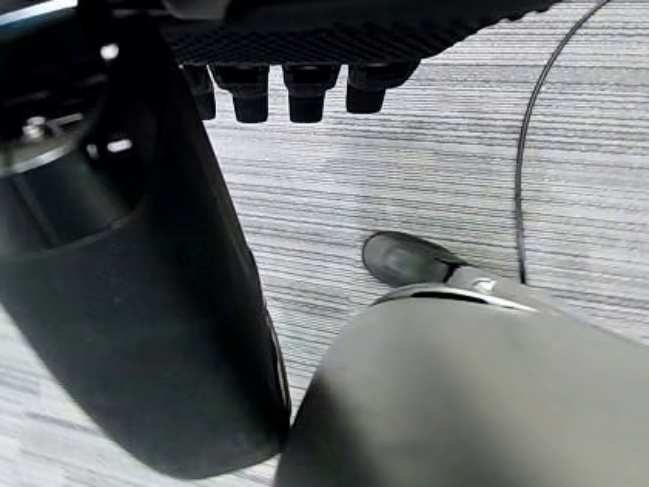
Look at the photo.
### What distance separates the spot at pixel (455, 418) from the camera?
Its depth is about 0.101 meters.

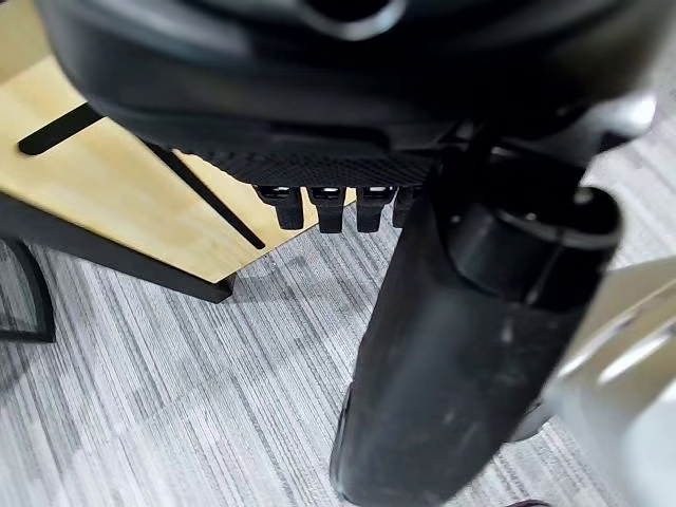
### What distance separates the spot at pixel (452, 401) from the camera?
Its depth is about 0.063 meters.

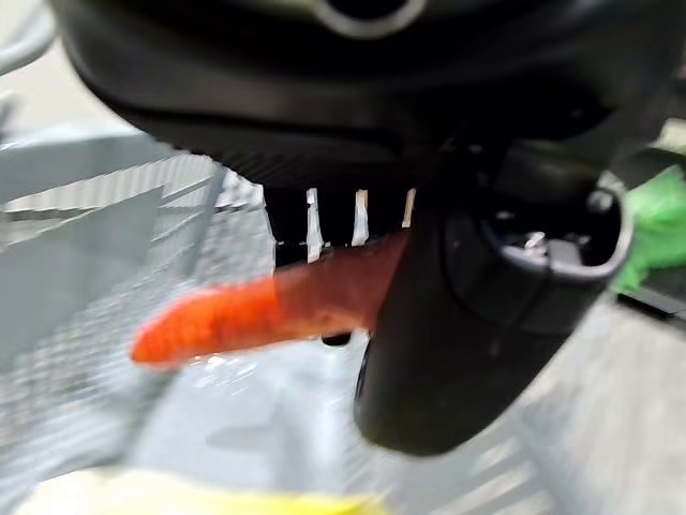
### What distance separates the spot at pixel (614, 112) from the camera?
Its depth is about 0.046 meters.

